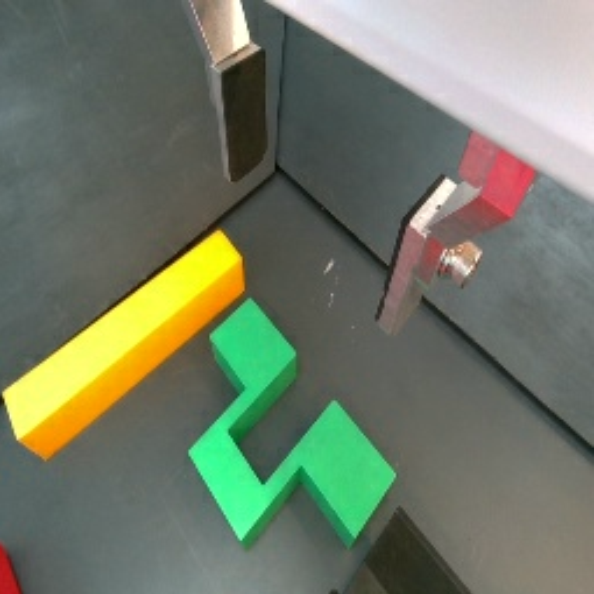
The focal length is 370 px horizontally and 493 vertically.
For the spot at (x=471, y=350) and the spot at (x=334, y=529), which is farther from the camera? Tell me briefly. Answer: I'd go with the spot at (x=471, y=350).
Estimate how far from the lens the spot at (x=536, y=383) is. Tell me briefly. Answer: About 0.306 m.
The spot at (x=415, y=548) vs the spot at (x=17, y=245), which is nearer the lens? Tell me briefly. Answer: the spot at (x=415, y=548)
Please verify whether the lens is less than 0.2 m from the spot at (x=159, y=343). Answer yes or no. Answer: No.
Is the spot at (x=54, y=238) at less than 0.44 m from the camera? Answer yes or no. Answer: Yes.
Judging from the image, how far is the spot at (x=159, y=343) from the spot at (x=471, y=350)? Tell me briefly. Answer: My estimate is 0.279 m.
